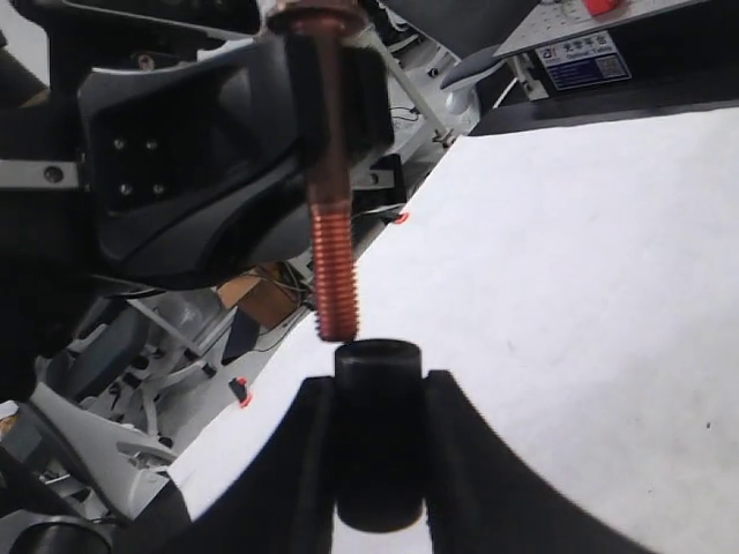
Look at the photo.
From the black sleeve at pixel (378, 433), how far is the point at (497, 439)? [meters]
0.023 metres.
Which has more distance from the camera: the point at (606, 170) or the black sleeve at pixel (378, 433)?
The point at (606, 170).
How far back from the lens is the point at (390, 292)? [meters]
0.569 metres.
